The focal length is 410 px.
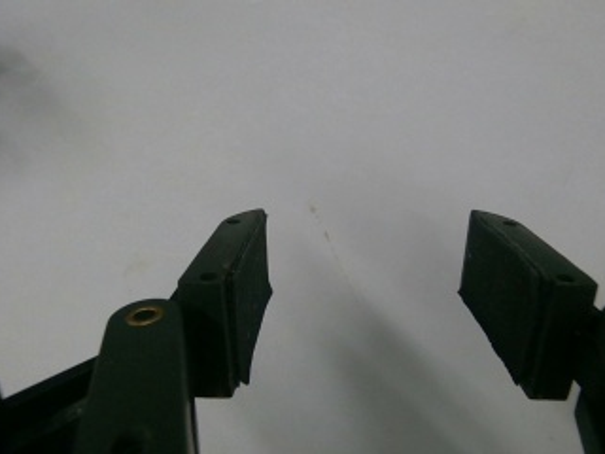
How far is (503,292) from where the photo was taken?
0.270 ft

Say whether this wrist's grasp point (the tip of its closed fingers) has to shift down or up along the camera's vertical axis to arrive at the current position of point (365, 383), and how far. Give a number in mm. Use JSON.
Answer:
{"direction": "down", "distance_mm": 44}

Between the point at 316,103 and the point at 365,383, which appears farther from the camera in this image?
the point at 316,103

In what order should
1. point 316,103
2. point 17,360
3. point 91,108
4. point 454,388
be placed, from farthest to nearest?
point 91,108 → point 316,103 → point 17,360 → point 454,388

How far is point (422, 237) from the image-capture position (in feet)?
0.51

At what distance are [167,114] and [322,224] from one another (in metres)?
0.10

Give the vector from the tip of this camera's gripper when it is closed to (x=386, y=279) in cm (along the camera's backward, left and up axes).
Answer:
(-3.7, -1.4, -1.3)

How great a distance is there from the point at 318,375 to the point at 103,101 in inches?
7.17

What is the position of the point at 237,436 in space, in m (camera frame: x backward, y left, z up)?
(-0.129, 0.020, -0.065)

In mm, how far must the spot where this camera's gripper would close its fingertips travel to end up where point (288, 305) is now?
49

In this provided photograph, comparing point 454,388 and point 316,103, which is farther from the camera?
point 316,103

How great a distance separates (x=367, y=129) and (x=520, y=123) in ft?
0.22

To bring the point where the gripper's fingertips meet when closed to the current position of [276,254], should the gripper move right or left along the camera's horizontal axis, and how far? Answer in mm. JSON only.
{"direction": "left", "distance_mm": 26}

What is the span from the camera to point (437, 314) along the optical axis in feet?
0.46

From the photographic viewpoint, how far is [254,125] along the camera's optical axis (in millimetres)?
198

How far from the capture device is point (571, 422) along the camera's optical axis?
0.384 ft

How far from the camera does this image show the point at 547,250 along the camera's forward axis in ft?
0.26

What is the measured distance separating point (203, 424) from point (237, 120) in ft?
0.44

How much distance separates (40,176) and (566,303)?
0.22 metres

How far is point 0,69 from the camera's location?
0.827 ft

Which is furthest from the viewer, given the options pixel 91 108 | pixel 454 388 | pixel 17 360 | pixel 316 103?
pixel 91 108

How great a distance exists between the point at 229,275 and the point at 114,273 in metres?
0.11

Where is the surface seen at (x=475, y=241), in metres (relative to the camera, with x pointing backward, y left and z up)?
(-0.094, -0.041, -0.003)

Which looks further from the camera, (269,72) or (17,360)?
(269,72)

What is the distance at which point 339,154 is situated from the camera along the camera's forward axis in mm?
182

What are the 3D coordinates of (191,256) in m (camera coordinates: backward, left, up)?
(-0.165, 0.043, -0.012)

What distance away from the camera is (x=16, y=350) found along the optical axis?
0.507 ft
